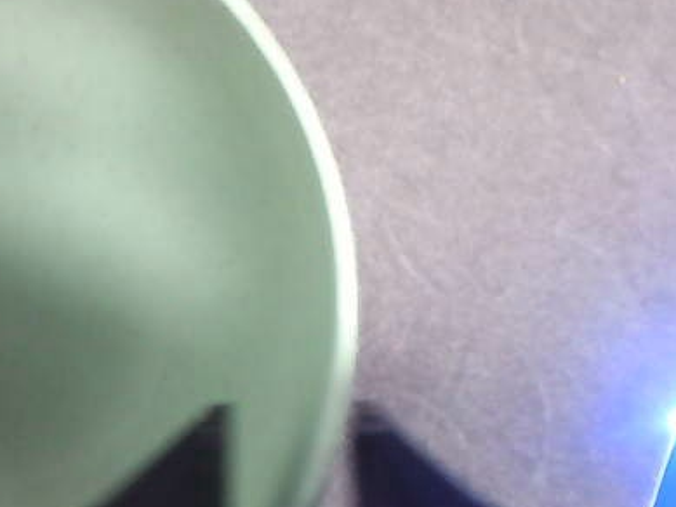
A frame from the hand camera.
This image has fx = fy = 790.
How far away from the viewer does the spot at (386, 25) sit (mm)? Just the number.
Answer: 255
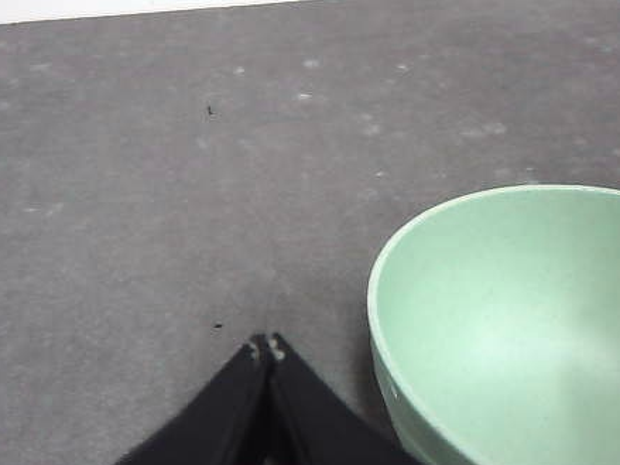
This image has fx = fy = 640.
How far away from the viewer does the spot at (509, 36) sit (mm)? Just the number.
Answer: 633
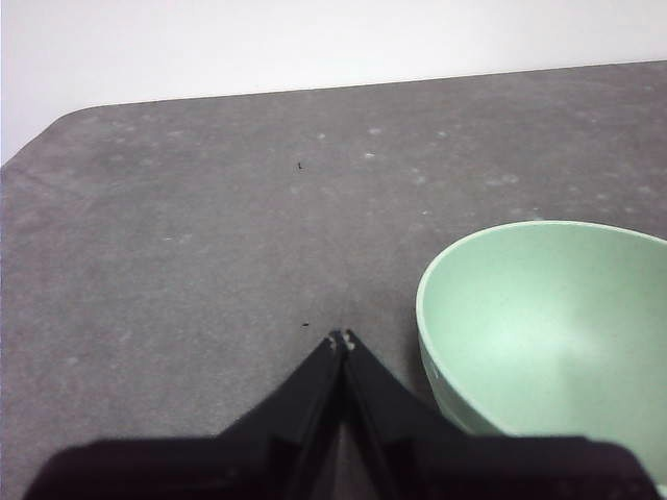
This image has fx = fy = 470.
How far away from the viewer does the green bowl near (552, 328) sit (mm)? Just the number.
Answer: 267
